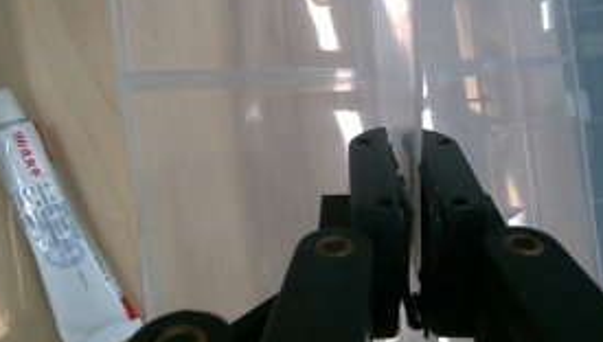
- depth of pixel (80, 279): 25.0 centimetres
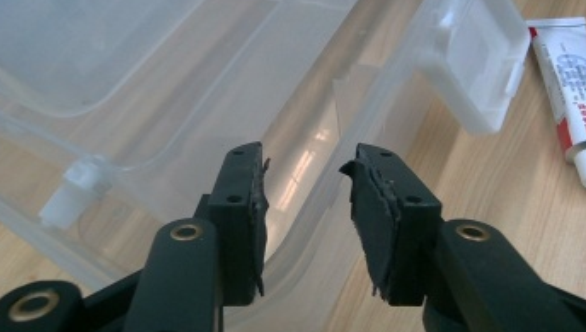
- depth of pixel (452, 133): 22.4 centimetres
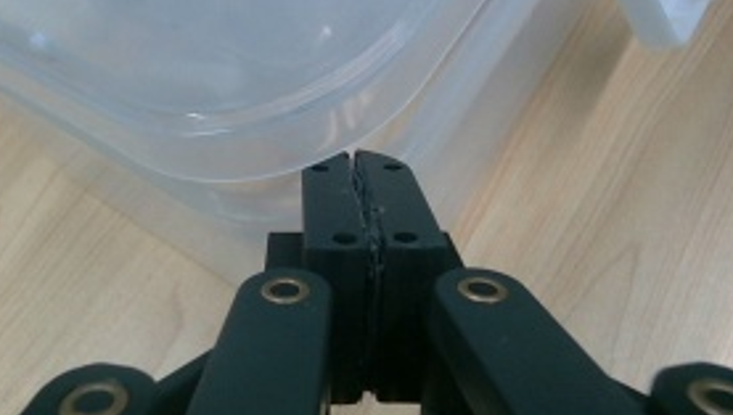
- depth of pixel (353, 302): 8.8 centimetres
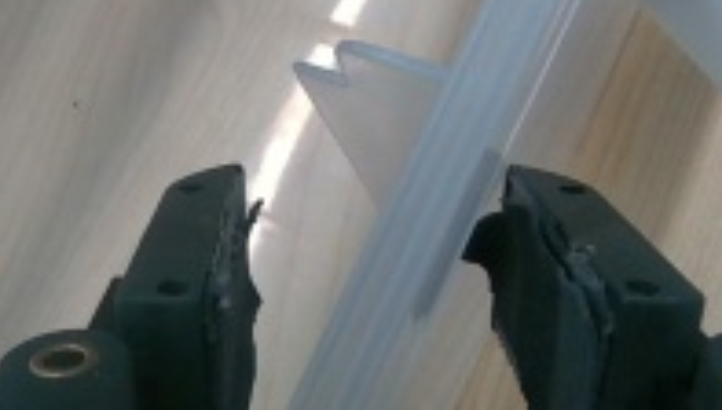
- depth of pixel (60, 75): 20.1 centimetres
